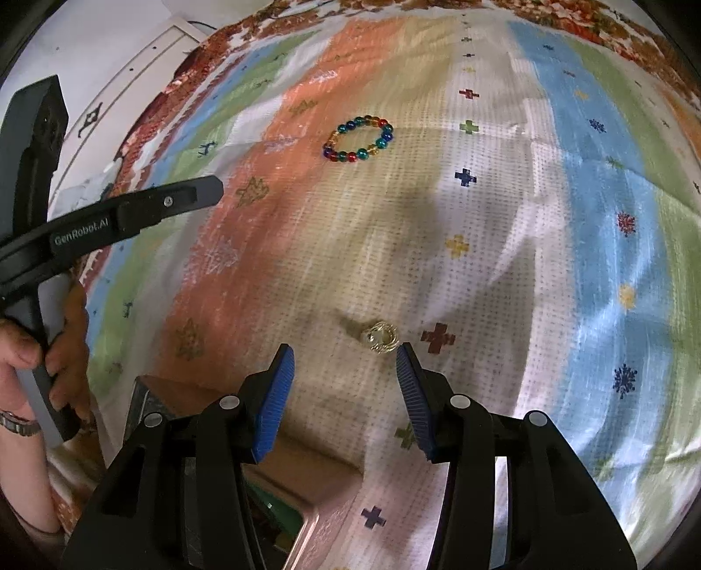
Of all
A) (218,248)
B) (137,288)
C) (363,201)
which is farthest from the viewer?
(137,288)

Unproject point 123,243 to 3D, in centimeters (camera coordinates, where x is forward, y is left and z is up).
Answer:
(31.9, 36.8, 7.1)

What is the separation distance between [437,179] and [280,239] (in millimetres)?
128

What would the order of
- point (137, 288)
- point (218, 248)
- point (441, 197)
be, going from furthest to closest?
point (137, 288) → point (218, 248) → point (441, 197)

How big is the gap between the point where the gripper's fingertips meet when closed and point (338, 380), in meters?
0.03

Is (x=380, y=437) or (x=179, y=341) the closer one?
(x=380, y=437)

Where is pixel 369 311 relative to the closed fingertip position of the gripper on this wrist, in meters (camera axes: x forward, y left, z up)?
(0.036, -0.011, 0.022)

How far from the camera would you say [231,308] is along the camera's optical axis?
0.655 ft

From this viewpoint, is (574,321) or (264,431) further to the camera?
(574,321)

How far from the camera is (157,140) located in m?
0.44

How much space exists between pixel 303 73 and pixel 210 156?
18.5 centimetres

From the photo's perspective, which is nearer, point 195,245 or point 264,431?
point 264,431

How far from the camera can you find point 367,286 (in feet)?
0.56

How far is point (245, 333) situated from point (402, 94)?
0.27 m

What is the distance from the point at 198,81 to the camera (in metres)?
0.50

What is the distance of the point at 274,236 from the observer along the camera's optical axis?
20.8 centimetres

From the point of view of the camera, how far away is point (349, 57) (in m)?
0.28

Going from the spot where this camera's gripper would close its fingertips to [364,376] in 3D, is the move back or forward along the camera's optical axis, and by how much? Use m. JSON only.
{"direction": "forward", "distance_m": 0.023}

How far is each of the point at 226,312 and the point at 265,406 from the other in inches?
5.68

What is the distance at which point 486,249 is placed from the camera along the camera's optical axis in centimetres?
15.2

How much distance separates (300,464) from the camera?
113 mm

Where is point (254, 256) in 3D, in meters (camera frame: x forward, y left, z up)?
(0.209, 0.077, 0.025)

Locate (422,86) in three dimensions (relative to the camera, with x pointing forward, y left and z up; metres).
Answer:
(0.216, -0.076, 0.210)

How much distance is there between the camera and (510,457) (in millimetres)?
61

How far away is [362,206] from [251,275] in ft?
0.33

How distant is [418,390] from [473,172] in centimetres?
16.0

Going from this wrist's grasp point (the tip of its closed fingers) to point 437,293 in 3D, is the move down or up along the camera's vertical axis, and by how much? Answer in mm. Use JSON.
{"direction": "up", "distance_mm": 33}
